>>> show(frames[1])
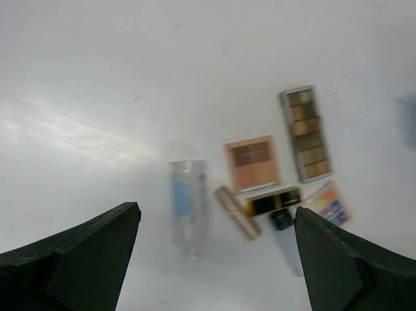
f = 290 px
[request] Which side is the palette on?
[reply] right
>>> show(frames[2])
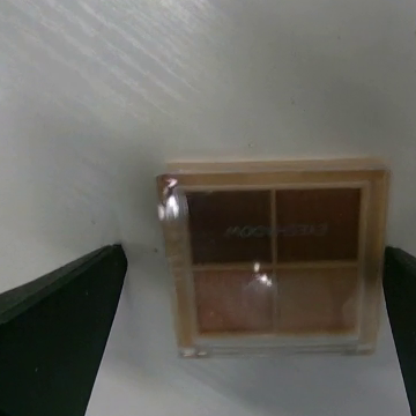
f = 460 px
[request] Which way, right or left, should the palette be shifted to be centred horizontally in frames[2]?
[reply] left
